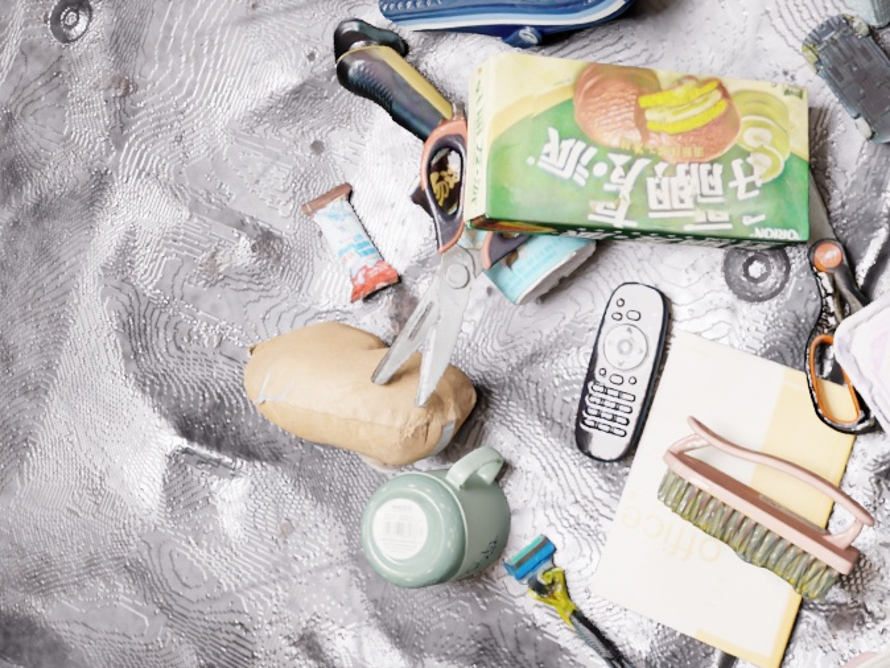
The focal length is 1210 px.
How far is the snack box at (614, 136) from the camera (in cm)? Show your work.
Opposite edges: (467, 138), (809, 159)
Real size ≈ 24.0 cm
Size in pixels = sqrt((809 - 467)^2 + (159 - 138)^2) = 343 px
Distance from the camera = focal length * real size / size in pixels = 1210 * 24.0 / 343 = 84.7 cm
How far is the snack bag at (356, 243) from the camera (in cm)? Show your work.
Opposite edges: (324, 193), (376, 292)
Real size ≈ 9.3 cm
Size in pixels = sqrt((376 - 324)^2 + (292 - 193)^2) = 112 px
Distance from the camera = focal length * real size / size in pixels = 1210 * 9.3 / 112 = 100.5 cm
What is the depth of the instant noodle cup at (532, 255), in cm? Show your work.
Opposite edges: (433, 172), (585, 261)
Real size ≈ 13.4 cm
Size in pixels = sqrt((585 - 433)^2 + (261 - 172)^2) = 176 px
Distance from the camera = focal length * real size / size in pixels = 1210 * 13.4 / 176 = 92.1 cm
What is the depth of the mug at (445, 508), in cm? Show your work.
Opposite edges: (361, 517), (510, 517)
Real size ≈ 11.0 cm
Size in pixels = 510 - 361 = 149 px
Distance from the camera = focal length * real size / size in pixels = 1210 * 11.0 / 149 = 89.3 cm
